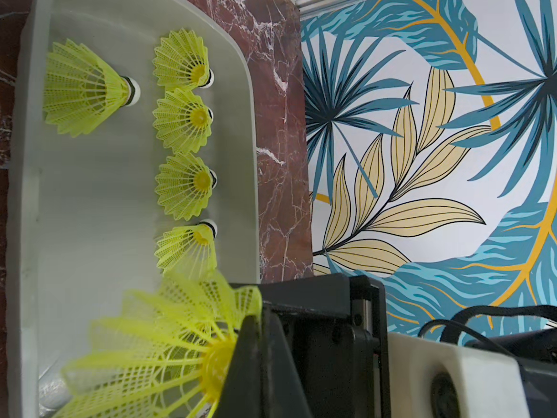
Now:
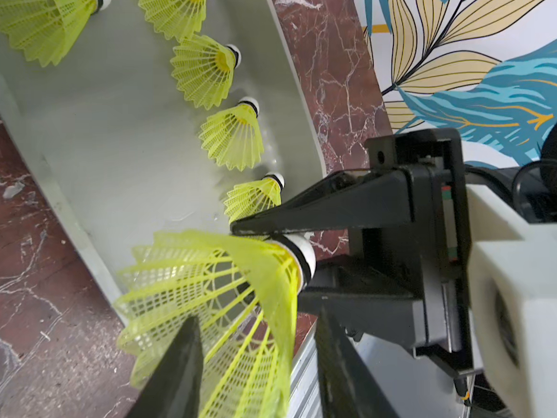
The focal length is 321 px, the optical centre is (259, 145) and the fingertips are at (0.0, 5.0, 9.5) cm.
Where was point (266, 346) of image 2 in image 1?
out of view
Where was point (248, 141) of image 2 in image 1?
[198, 261]
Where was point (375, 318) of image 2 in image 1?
out of view
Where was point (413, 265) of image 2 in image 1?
out of view
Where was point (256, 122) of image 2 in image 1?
[213, 244]
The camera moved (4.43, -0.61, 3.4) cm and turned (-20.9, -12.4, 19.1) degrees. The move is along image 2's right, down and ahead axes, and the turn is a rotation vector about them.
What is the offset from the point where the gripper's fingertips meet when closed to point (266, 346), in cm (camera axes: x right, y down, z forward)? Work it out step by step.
Match in image 1: out of view, so can't triangulate
Depth by eye: about 12.4 cm
Right of the camera: about 0.3 cm
Down from the camera: about 7.3 cm
Offset = (right, down, depth) - fingertips = (0.3, 7.3, 12.4) - (0.0, 5.0, 9.5) = (0.3, 2.3, 2.9) cm
Would the fingertips close on that exact spot? no
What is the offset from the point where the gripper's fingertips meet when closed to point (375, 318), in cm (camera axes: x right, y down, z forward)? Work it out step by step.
Match in image 1: out of view, so can't triangulate
Depth by eye: about 13.5 cm
Right of the camera: about 4.9 cm
Down from the camera: about 6.8 cm
Offset = (right, down, depth) - fingertips = (4.9, 6.8, 13.5) - (0.0, 5.0, 9.5) = (4.9, 1.8, 4.0) cm
Would the fingertips close on that exact spot? no
